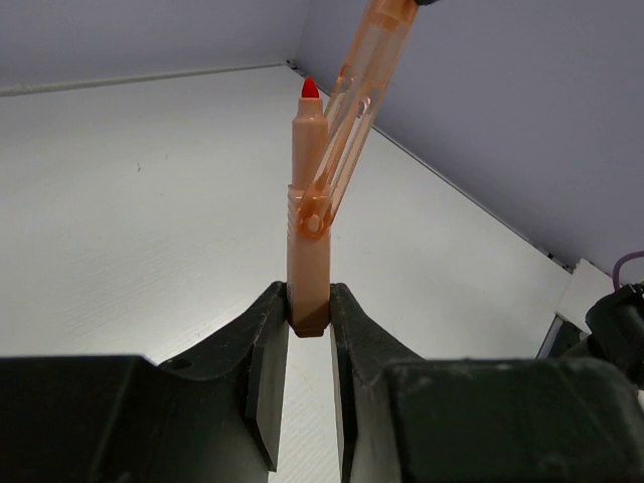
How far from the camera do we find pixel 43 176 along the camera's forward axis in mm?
425

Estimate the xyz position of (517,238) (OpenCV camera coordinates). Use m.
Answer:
(0.329, -0.014, 0.668)

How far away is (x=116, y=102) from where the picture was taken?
55.8 centimetres

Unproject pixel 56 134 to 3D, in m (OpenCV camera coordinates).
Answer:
(-0.327, -0.138, 0.475)

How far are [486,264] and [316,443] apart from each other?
385mm

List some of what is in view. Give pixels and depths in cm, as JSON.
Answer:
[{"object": "orange marker", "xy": [307, 251], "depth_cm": 11.9}]

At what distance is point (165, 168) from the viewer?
1.632ft

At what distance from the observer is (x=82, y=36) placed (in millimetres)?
543

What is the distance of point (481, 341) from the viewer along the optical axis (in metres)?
0.476

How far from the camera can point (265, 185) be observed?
0.540 meters

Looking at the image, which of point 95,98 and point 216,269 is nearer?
point 216,269

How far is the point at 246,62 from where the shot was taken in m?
0.791

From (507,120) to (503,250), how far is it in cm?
22.6

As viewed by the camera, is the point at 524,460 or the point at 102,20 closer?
the point at 524,460

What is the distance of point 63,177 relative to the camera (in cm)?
43.4

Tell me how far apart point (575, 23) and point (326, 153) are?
647mm

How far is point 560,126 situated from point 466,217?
0.668 ft

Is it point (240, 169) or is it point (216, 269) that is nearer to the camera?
point (216, 269)
